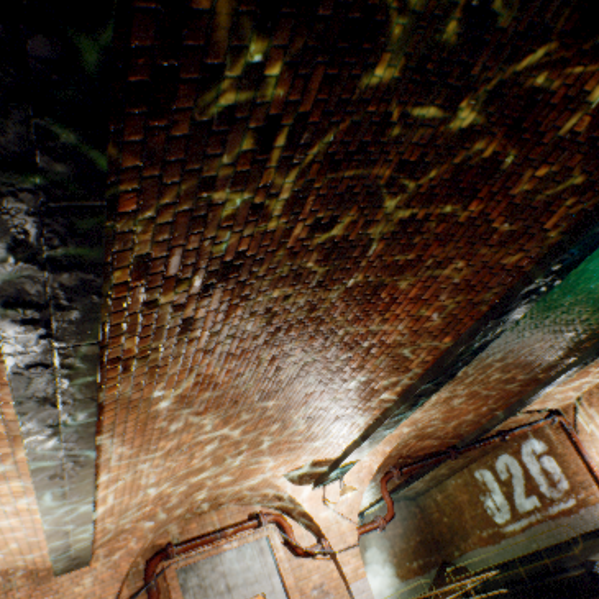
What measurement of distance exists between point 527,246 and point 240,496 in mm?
8106

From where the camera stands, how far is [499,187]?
4615mm

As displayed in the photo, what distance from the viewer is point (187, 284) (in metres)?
3.97

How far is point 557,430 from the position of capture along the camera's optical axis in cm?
1667

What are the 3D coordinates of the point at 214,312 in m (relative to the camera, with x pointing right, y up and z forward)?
(-0.71, -0.13, 4.53)

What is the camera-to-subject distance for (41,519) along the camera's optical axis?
654cm

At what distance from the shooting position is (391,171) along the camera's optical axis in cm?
405

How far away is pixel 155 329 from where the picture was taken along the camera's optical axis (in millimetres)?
4199

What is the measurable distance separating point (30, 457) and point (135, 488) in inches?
117

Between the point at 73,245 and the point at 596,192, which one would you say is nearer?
the point at 73,245

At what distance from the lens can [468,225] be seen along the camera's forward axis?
496 centimetres

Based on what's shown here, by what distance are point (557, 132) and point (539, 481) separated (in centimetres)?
1666

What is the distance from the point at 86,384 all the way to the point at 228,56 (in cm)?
259

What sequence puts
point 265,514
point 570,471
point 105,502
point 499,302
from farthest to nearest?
1. point 570,471
2. point 265,514
3. point 105,502
4. point 499,302

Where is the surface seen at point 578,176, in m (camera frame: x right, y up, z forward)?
(2.50, 1.08, 4.65)

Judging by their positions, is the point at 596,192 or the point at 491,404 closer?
the point at 596,192

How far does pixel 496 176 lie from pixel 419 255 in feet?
3.42

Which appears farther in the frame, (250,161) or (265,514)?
(265,514)

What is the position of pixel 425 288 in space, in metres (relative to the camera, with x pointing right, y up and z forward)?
(1.39, 0.11, 5.69)

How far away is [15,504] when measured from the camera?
19.6 feet

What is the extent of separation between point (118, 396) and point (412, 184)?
3133 millimetres

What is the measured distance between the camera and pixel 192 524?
10.9m

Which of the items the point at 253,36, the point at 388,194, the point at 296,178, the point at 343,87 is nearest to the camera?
the point at 253,36
